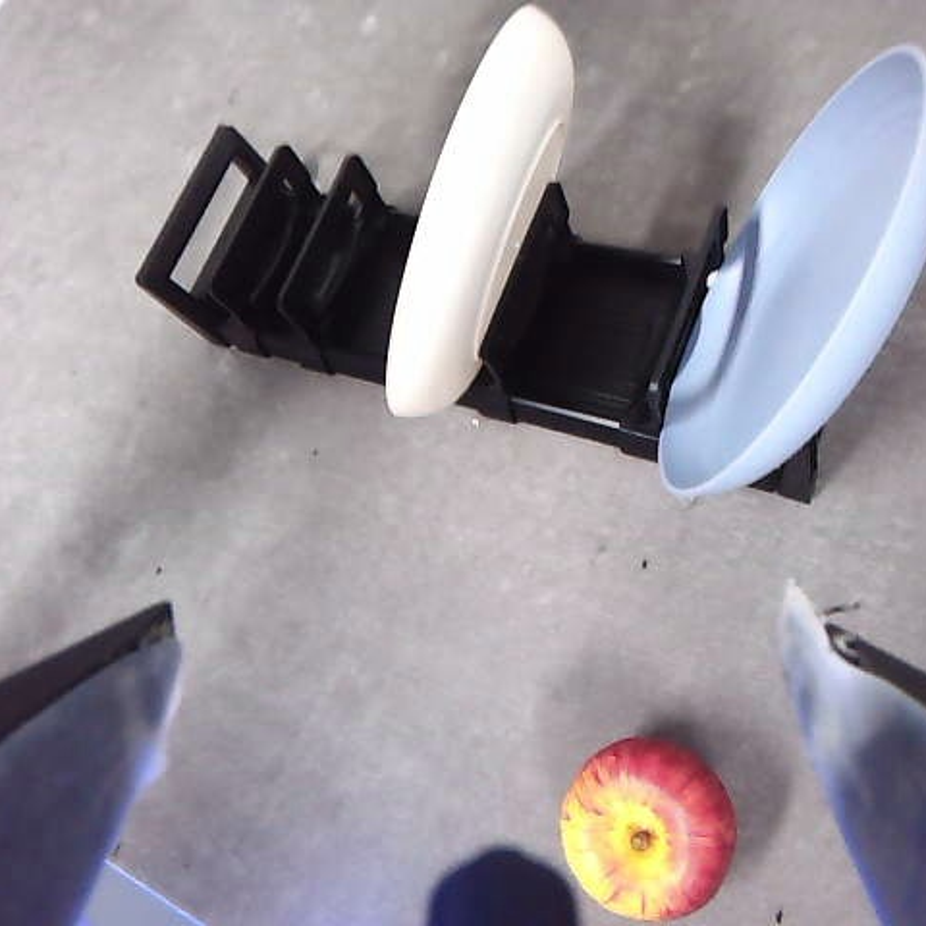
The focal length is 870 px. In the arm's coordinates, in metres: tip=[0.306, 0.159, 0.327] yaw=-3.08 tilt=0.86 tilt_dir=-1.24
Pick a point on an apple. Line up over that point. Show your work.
Apple: pixel (647, 826)
Where the gripper would land: (664, 787)
Error right in the image: about -0.009 m
Error up in the image: about -0.013 m
Image right, in the arm's axes = (cos(yaw), sin(yaw)) = (cos(-3.08), sin(-3.08)) = (-0.998, -0.062)
Image up, in the arm's axes = (-sin(yaw), cos(yaw)) = (0.062, -0.998)
Move = error right * image right + error up * image up = -0.009 * (-0.998, -0.062) + (-0.013) * (0.062, -0.998) = (0.008, 0.014) m
Goal = tip + move = (0.306, 0.159) + (0.008, 0.014) = (0.314, 0.173) m
Length of the move = sqrt(0.008^2 + 0.014^2) = 0.016 m
Already lined up (within 0.02 m)? 0.016 < 0.02, so yes
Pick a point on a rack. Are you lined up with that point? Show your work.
Rack: pixel (581, 338)
Where the gripper would land: (664, 787)
Error right in the image: about -0.031 m
Error up in the image: about 0.244 m
Image right, in the arm's axes = (cos(yaw), sin(yaw)) = (cos(-3.08), sin(-3.08)) = (-0.998, -0.062)
Image up, in the arm's axes = (-sin(yaw), cos(yaw)) = (0.062, -0.998)
Move = error right * image right + error up * image up = -0.031 * (-0.998, -0.062) + 0.244 * (0.062, -0.998) = (0.046, -0.242) m
Goal = tip + move = (0.306, 0.159) + (0.046, -0.242) = (0.352, -0.083) m
Length of the move = sqrt(0.046^2 + (-0.242)^2) = 0.246 m
Lined up (within 0.02 m)? 0.246 >= 0.02, so no
